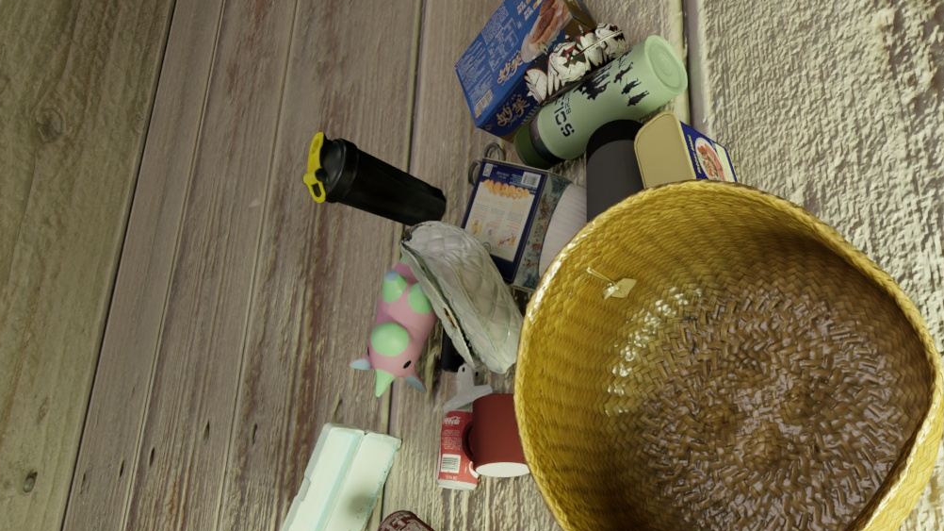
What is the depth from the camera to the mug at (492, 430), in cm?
104.2
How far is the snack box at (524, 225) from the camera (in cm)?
108.7
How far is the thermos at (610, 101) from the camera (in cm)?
106.6
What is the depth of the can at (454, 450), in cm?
110.7
